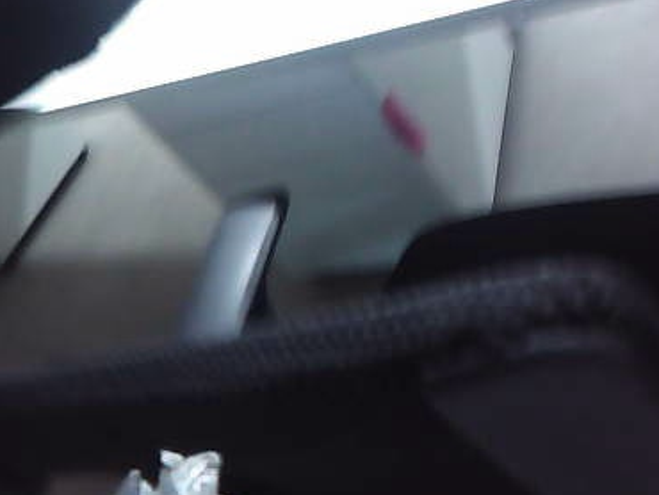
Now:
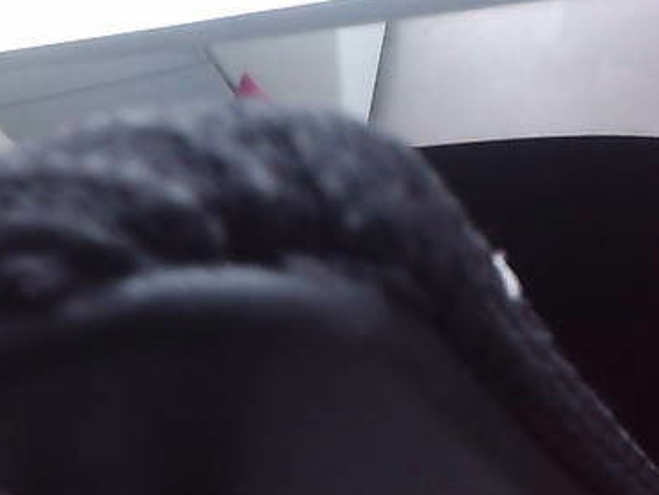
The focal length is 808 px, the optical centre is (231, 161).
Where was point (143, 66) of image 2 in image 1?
[300, 90]
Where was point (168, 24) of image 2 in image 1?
[349, 35]
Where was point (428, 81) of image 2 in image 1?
[562, 96]
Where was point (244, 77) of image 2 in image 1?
[387, 97]
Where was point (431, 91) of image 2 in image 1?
[566, 106]
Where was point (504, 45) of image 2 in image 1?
[637, 57]
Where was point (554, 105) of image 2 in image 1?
out of view
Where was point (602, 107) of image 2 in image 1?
out of view
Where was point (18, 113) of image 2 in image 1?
[188, 140]
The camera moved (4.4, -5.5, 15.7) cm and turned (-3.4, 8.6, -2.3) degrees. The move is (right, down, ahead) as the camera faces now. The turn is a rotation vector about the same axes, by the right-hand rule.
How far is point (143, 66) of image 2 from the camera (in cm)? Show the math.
Match in image 1: (300, 90)
Lens distortion: small
Without the rotation = (300, 90) rotated by (3.4, -8.6, 2.3) degrees = (182, 42)
Shift in x = 182 - 143 = 39 px
Pixels from centre = 182 - 231 = -49 px
Depth = (focal length * move right - pixels from centre * move ahead) / shift = (808 * 4.4 - (-49) * 15.7) / 39 = (3555.2 - (-769.3)) / 39 = 4324.5 / 39 = 110.9 cm
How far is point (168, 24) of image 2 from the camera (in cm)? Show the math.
Match in image 1: (349, 35)
Lens distortion: small
Without the rotation = (349, 35) rotated by (3.4, -8.6, 2.3) degrees = (233, -11)
Shift in x = 233 - 168 = 65 px
Pixels from centre = 233 - 231 = 2 px
Depth = (focal length * move right - pixels from centre * move ahead) / shift = (808 * 4.4 - 2 * 15.7) / 65 = (3555.2 - 31.4) / 65 = 3523.8 / 65 = 54.2 cm
